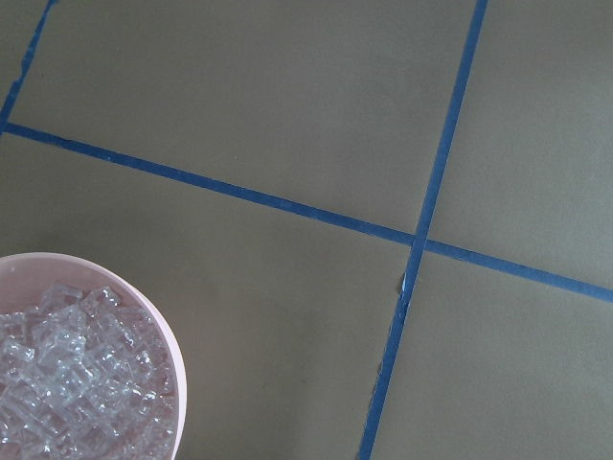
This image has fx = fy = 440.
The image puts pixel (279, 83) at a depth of 413 mm.
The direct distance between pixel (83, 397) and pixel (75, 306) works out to 68 mm.
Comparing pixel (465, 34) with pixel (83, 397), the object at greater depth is pixel (465, 34).
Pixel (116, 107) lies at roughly 415 mm from the camera.
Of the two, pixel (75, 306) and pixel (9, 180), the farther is pixel (9, 180).
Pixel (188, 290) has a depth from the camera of 385 mm.
